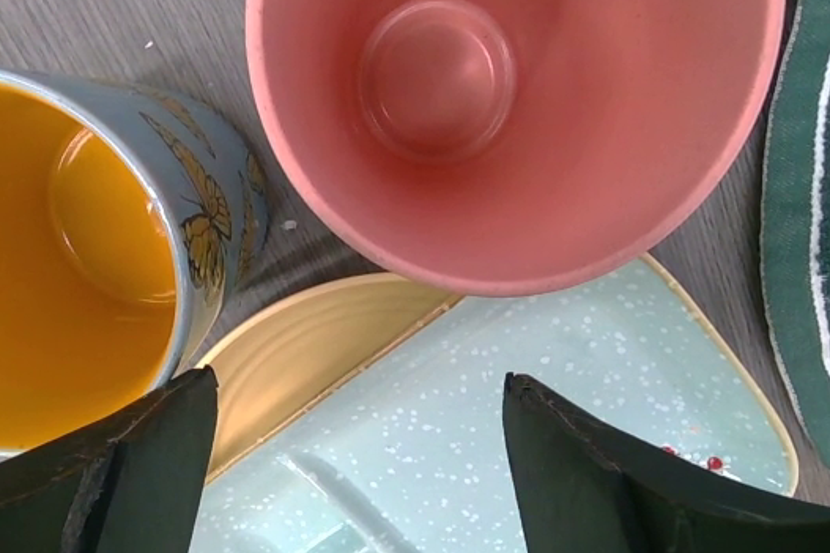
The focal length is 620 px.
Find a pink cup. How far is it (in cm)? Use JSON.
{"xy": [501, 112], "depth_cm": 22.3}
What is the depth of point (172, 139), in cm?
14.5
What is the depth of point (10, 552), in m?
0.066
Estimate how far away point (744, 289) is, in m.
0.243
